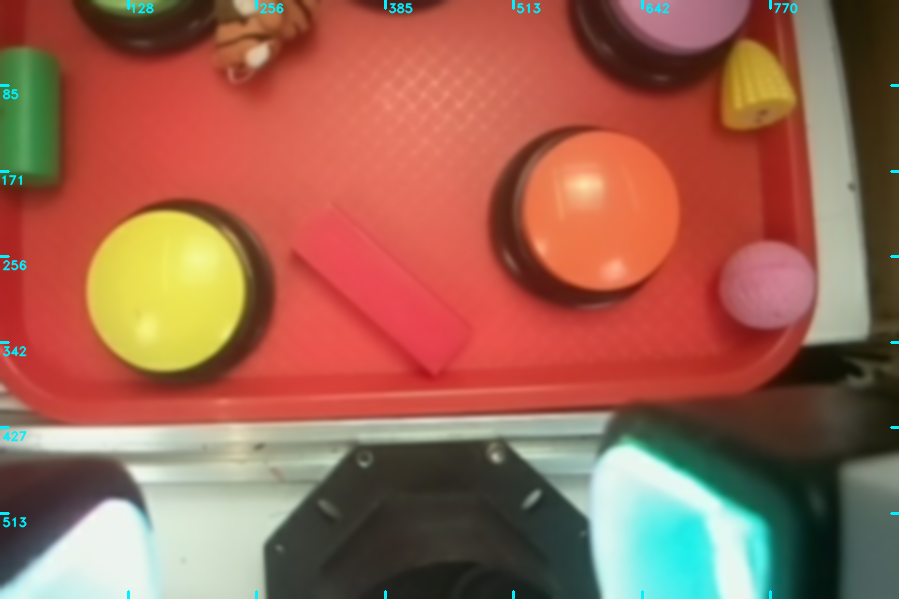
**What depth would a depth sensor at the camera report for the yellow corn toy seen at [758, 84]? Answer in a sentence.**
Looking through the camera, the yellow corn toy seen at [758, 84] is about 275 millimeters away.

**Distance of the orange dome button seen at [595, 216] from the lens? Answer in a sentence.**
From the lens, the orange dome button seen at [595, 216] is about 261 millimeters away.

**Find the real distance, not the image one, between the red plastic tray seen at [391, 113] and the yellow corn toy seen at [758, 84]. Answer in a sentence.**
From the red plastic tray seen at [391, 113] to the yellow corn toy seen at [758, 84] it is 178 millimeters.

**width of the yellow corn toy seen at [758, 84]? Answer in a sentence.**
To fit around the yellow corn toy seen at [758, 84], the fingers should spread 32 millimeters.

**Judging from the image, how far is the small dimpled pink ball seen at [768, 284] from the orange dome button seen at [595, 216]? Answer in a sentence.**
The vector from the small dimpled pink ball seen at [768, 284] to the orange dome button seen at [595, 216] has a length of 86 millimeters.

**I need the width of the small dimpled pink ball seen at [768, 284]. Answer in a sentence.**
To fit around the small dimpled pink ball seen at [768, 284], the fingers should spread 42 millimeters.

